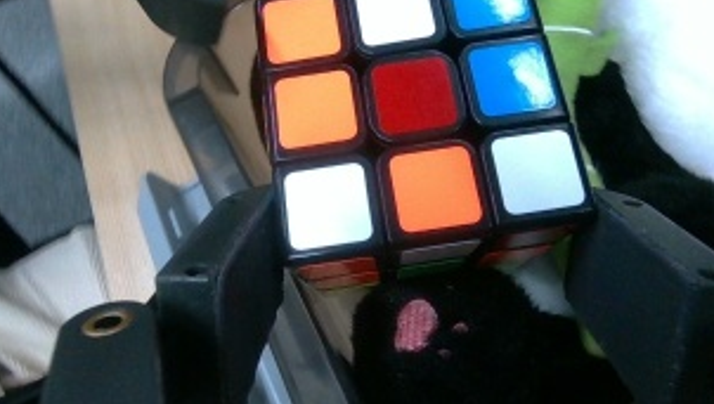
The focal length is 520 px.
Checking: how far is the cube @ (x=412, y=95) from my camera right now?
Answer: 3.3 inches
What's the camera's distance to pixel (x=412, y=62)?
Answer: 3.3 inches
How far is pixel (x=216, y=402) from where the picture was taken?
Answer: 2.7 inches
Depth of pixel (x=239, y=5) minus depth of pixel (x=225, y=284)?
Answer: 3.7 inches
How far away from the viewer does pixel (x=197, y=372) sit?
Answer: 2.7 inches
